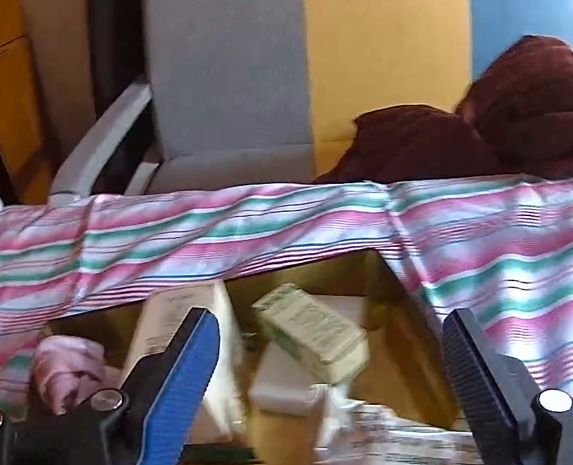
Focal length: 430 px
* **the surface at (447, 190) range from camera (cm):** 45.7
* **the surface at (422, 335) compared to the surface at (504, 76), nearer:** surface at (422, 335)
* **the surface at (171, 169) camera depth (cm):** 97.9
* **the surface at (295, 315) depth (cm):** 26.6
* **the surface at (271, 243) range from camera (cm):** 40.7
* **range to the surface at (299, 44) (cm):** 87.7
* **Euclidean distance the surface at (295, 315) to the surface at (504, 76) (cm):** 44.1
